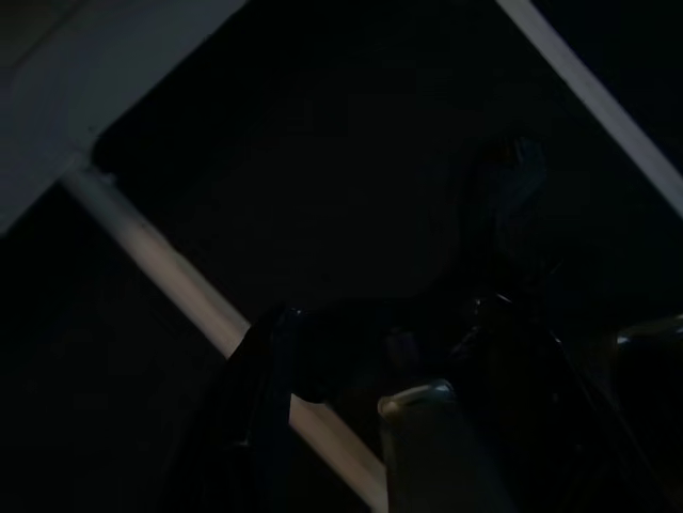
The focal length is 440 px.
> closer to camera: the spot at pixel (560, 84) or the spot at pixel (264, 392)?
The spot at pixel (264, 392)
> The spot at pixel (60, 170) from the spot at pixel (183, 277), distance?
Around 259 mm
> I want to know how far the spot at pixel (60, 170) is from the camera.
Around 688 mm
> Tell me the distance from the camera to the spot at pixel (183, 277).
Around 696 mm
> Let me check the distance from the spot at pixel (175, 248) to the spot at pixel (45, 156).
Around 254 mm
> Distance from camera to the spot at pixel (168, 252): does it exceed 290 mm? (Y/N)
Y
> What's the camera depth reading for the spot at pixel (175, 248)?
Around 694 mm
